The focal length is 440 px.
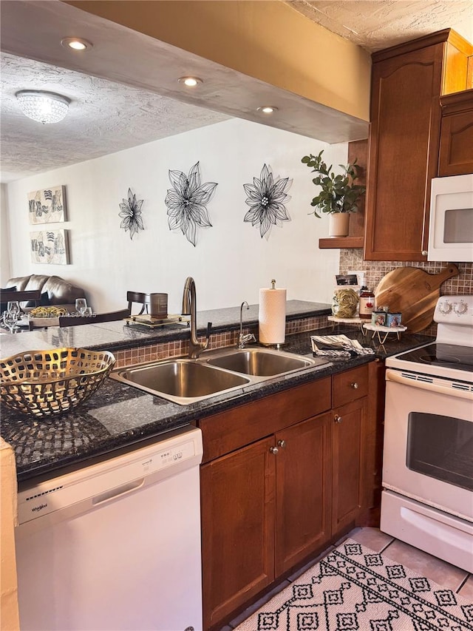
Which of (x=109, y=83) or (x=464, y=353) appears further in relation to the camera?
(x=109, y=83)

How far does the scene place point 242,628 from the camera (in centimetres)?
168

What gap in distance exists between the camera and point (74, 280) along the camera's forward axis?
6066mm

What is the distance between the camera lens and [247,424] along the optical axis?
5.26 ft

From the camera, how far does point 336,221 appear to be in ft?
9.04

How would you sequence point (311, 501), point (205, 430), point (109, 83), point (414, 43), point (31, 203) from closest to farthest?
point (205, 430), point (311, 501), point (414, 43), point (109, 83), point (31, 203)

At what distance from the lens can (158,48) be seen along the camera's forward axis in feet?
5.10

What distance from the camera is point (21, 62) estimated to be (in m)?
2.58

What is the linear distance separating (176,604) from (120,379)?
0.80 m

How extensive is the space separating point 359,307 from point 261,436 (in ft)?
4.24

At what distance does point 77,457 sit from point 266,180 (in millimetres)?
2710

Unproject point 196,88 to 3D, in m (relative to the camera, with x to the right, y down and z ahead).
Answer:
(-0.17, -1.00, 1.95)

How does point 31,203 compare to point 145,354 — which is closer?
point 145,354

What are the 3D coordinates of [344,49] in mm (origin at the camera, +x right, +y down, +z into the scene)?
(549, -1345, 2246)

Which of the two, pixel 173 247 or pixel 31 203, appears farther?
pixel 31 203

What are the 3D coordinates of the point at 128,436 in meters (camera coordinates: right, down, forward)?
(-0.30, 0.34, 1.24)

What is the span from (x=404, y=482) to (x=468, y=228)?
1.26 metres

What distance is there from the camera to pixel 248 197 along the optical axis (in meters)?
3.53

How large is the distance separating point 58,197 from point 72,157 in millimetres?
959

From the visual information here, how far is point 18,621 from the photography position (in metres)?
0.93

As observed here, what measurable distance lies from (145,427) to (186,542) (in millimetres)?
422

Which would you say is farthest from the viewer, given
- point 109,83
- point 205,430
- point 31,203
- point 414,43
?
point 31,203

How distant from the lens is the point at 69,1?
128 cm
